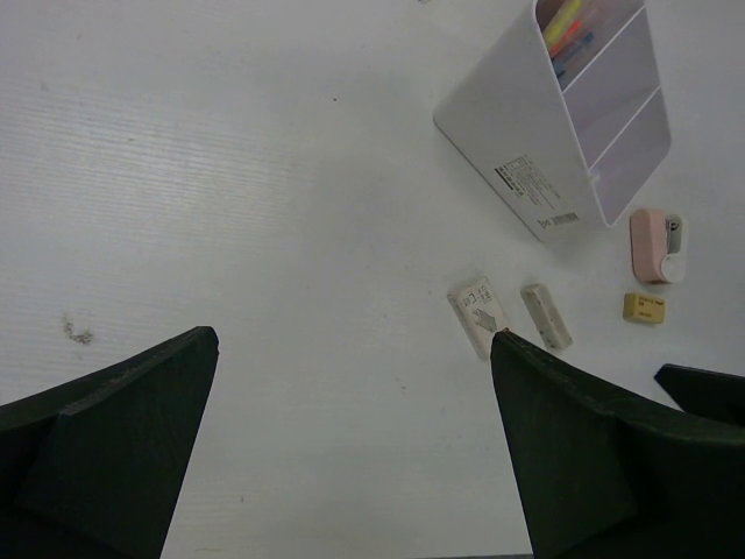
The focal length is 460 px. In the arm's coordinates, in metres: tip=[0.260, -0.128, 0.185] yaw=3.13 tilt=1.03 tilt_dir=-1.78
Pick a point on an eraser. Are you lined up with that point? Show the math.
Eraser: pixel (474, 302)
Spot straight below the gripper: (282, 339)
Gap right in the picture ~ 0.137 m
Gap up in the picture ~ 0.028 m
Picture right, in the arm's axes = (cos(yaw), sin(yaw)) = (cos(3.13), sin(3.13)) = (-1.000, 0.012)
Picture up, in the arm's axes = (-sin(yaw), cos(yaw)) = (-0.012, -1.000)
Move = gap right * picture right + gap up * picture up = 0.137 * (-1.000, 0.012) + 0.028 * (-0.012, -1.000) = (-0.137, -0.026) m
New position = tip + move = (0.260, -0.128) + (-0.137, -0.026) = (0.123, -0.154) m
Distance to move = sqrt((-0.137)**2 + (-0.026)**2) = 0.139 m
Lined up (within 0.02 m)? 0.139 >= 0.02, so no
